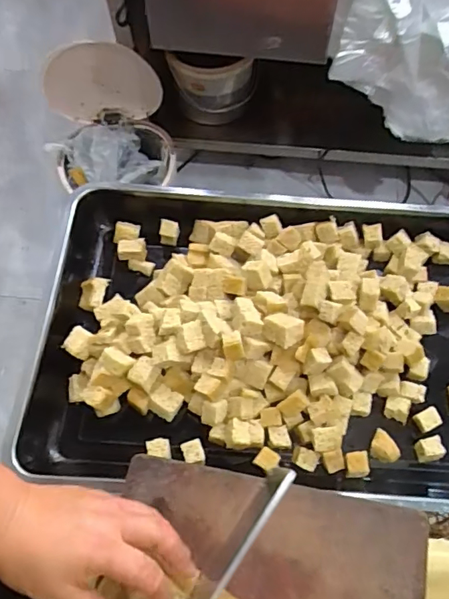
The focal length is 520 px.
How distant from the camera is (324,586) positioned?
467mm

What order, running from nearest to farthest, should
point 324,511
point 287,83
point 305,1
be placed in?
1. point 324,511
2. point 305,1
3. point 287,83

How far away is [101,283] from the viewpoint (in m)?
0.697

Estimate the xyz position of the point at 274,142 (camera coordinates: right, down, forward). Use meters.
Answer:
(0.140, -0.434, 1.432)

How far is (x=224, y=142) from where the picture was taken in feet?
4.819

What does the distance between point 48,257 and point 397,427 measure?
1095 millimetres

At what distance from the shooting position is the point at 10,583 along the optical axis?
389 mm

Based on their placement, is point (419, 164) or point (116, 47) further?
point (419, 164)

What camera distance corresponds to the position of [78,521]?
0.405m

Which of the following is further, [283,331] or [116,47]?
[116,47]

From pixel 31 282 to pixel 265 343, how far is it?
1019 mm

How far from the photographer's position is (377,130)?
1.294 meters

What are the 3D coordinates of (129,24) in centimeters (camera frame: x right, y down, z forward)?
(-19.8, -57.8, 111.7)

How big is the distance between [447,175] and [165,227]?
106.0cm

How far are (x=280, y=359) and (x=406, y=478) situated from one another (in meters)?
0.205

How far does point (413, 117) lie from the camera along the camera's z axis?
3.643 ft

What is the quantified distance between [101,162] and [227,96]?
1.390 feet

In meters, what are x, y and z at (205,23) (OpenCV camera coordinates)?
(-0.035, -0.541, 1.031)

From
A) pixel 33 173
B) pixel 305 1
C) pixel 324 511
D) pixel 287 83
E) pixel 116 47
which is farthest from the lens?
pixel 33 173

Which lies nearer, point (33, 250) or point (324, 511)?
point (324, 511)

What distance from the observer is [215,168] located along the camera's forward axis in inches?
63.56

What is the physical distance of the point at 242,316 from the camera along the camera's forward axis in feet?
1.957

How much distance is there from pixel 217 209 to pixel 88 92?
0.653 m
